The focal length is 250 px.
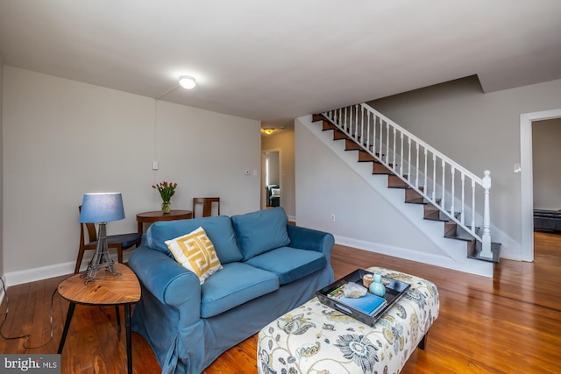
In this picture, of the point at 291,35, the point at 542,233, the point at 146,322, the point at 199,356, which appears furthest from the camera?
the point at 542,233

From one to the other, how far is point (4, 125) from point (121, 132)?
1064 mm

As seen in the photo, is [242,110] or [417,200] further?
[242,110]

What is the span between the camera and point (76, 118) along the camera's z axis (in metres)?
3.05

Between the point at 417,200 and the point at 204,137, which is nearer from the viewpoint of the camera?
the point at 417,200

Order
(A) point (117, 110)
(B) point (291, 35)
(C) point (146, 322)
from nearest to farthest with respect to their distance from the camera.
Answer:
(C) point (146, 322)
(B) point (291, 35)
(A) point (117, 110)

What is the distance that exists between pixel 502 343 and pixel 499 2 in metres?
2.34

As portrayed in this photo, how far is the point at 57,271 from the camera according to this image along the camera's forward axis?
116 inches

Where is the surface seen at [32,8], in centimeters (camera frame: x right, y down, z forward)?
(-173, -125, 175)

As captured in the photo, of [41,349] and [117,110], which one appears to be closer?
[41,349]

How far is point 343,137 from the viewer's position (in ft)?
14.4

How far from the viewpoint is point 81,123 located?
10.1ft

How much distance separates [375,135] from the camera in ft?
14.4

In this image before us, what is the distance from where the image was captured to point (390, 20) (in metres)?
1.91

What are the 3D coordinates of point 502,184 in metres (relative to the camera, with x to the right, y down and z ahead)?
(3.14, -0.04, 3.54)

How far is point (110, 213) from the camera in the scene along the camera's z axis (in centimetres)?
161

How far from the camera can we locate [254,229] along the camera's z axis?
2.41m

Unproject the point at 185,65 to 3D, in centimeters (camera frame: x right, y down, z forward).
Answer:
(-99, -127, 261)

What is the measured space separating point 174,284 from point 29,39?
252cm

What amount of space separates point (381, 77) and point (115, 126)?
345cm

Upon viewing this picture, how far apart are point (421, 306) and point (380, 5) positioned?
1.98m

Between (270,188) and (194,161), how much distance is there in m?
4.78

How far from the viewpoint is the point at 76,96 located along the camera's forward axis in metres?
3.04
